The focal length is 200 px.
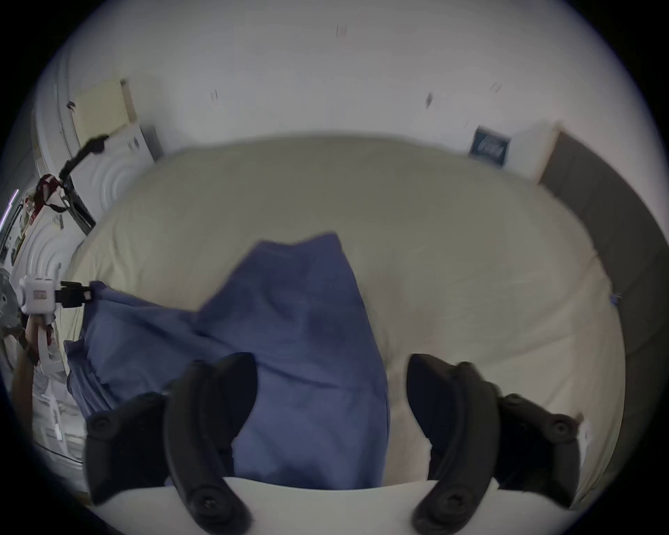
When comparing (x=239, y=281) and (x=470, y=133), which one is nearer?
(x=239, y=281)

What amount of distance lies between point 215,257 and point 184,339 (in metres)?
0.14

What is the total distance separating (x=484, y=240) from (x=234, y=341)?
1.372ft

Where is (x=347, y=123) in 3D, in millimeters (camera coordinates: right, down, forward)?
(54, -595, 675)

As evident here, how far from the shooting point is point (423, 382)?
0.258 feet

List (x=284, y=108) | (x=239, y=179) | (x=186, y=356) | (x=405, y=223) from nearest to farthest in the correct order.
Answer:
(x=186, y=356)
(x=405, y=223)
(x=239, y=179)
(x=284, y=108)

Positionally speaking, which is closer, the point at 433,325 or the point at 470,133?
the point at 433,325

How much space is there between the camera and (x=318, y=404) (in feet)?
0.53

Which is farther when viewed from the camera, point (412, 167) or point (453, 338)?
point (412, 167)

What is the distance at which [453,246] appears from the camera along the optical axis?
0.28 m

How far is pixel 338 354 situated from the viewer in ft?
0.61

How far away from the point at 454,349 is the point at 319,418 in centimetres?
16.5

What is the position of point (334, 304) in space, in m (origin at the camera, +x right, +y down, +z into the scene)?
(0.000, 0.042, 0.222)

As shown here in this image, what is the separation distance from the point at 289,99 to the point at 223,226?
70.3 cm

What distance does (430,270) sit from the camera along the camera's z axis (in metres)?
0.26

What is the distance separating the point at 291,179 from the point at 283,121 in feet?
1.81

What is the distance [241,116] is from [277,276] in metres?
0.93

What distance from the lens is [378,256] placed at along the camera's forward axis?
273 millimetres

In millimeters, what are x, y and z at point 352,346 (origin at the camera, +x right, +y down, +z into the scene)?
(18, 80, 190)

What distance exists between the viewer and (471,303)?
22.1 centimetres

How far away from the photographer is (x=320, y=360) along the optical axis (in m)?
0.18

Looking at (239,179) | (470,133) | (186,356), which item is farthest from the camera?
(470,133)

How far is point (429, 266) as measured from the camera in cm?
25.9
